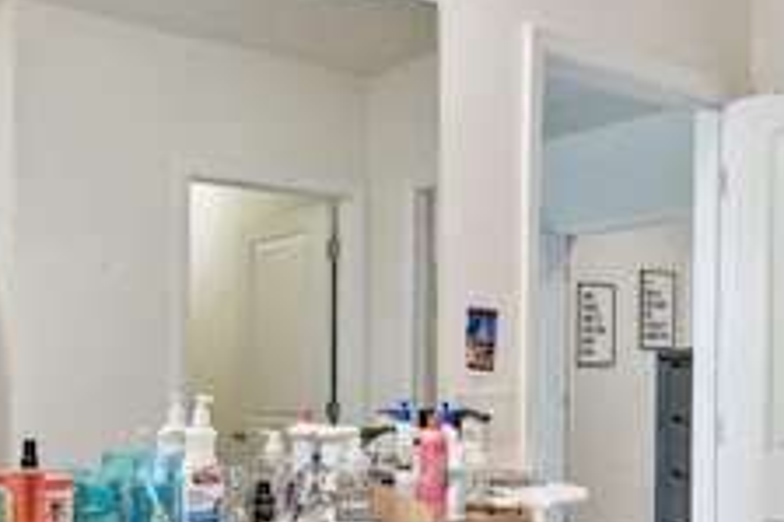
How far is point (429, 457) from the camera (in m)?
2.057
